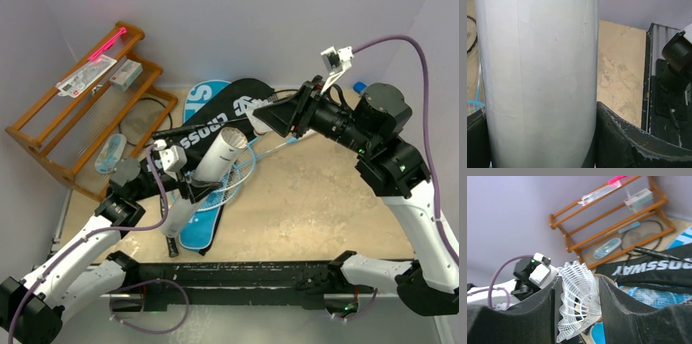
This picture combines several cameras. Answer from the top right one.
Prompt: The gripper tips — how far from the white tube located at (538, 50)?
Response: 7 cm

